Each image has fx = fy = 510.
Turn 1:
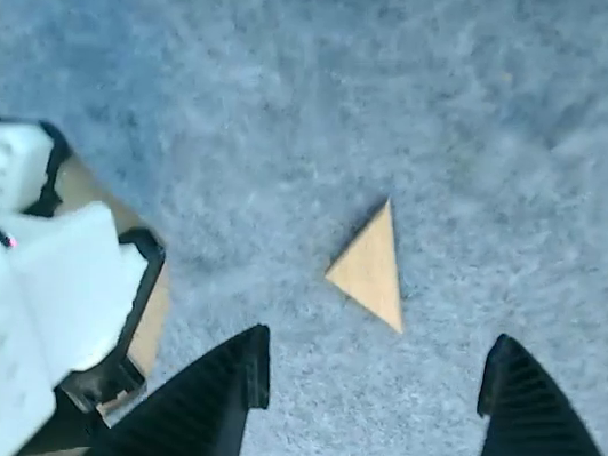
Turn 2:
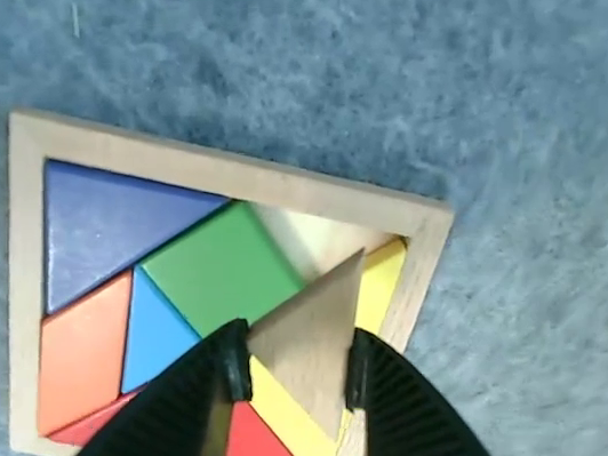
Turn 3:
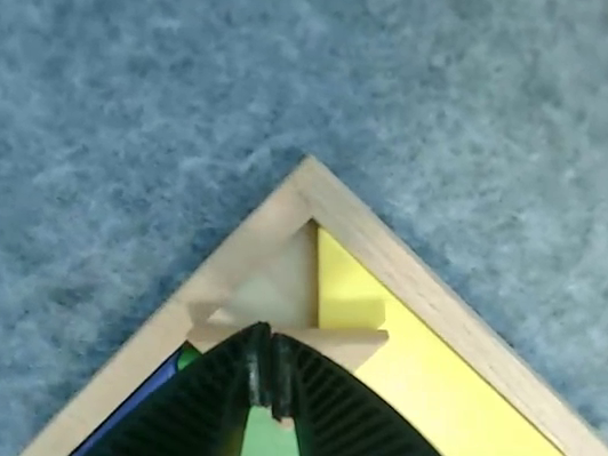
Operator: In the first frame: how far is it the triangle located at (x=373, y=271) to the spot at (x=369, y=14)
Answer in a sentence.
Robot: The estimated distance from the spot at (x=369, y=14) to the triangle located at (x=373, y=271) is 7.9 cm.
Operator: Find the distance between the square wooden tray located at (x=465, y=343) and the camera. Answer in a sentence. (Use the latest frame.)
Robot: Measured from the camera, the square wooden tray located at (x=465, y=343) is 12.9 cm away.
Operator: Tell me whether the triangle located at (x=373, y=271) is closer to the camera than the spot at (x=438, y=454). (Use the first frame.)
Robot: yep
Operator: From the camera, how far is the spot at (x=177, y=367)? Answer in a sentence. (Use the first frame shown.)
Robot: The camera sees the spot at (x=177, y=367) at a depth of 21.1 cm.
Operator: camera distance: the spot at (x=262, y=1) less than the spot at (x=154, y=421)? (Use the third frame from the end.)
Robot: nope
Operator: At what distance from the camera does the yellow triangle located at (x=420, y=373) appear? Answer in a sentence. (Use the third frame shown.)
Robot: The yellow triangle located at (x=420, y=373) has a depth from the camera of 13.2 cm.
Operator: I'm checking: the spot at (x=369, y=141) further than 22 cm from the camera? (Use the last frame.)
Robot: nope
